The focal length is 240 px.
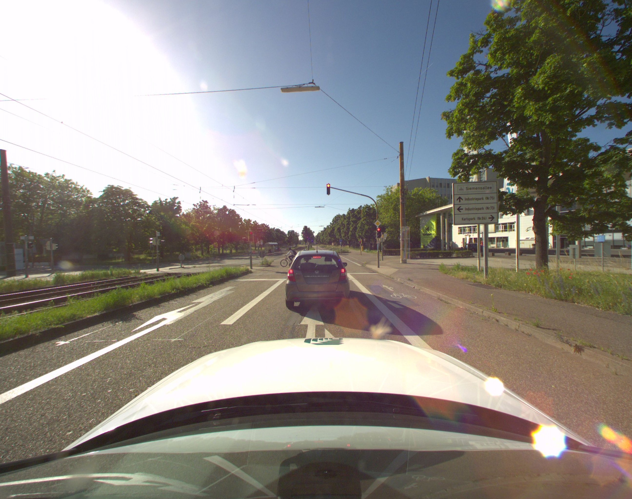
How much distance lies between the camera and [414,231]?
181 ft

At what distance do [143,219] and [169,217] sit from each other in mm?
4838

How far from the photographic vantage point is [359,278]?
12.5 metres

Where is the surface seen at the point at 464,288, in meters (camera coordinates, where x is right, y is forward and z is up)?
(5.12, 8.39, -1.40)

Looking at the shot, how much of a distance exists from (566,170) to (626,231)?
301 centimetres

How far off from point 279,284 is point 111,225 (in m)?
40.0

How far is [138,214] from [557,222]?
50.3 m

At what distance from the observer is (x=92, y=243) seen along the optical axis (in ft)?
118

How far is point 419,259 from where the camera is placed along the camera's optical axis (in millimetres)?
28437

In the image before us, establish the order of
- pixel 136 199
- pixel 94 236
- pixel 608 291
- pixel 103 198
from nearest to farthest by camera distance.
pixel 608 291 < pixel 94 236 < pixel 103 198 < pixel 136 199

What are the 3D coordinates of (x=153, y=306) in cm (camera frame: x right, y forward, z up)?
(-473, 672, -163)

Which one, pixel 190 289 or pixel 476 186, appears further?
pixel 476 186

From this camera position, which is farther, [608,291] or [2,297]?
[2,297]

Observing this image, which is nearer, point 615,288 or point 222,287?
point 615,288

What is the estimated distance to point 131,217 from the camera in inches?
1476

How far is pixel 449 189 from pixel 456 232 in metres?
79.1

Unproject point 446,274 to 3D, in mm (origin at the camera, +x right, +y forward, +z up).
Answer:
(6857, 12875, -1408)

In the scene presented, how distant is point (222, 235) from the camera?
67.6 meters

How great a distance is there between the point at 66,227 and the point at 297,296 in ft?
158

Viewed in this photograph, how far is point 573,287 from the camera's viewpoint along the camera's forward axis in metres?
6.28

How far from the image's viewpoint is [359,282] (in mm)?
10792

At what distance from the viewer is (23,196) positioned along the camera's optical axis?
125 feet

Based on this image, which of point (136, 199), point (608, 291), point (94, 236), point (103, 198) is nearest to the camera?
point (608, 291)
